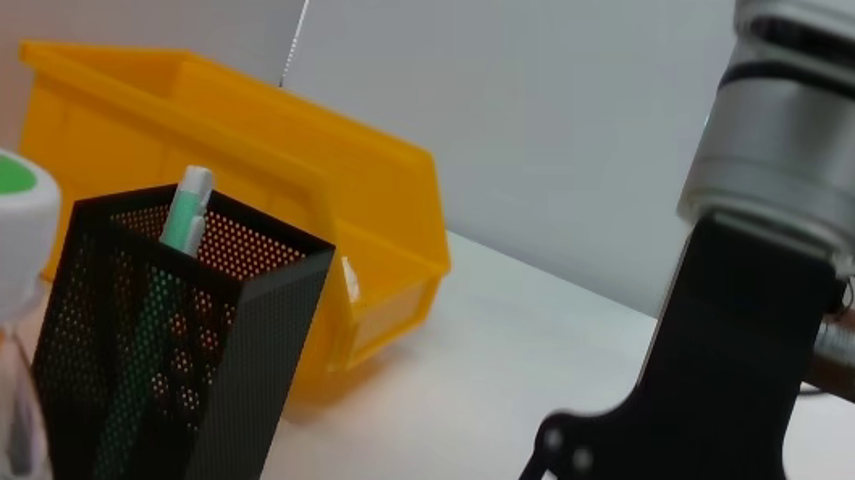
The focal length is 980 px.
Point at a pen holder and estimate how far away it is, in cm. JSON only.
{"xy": [167, 354], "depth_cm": 34.1}
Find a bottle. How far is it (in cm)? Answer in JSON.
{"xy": [5, 197], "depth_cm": 14.1}
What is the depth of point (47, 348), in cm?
35.3
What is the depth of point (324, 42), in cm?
95.4
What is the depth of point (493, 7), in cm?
90.2
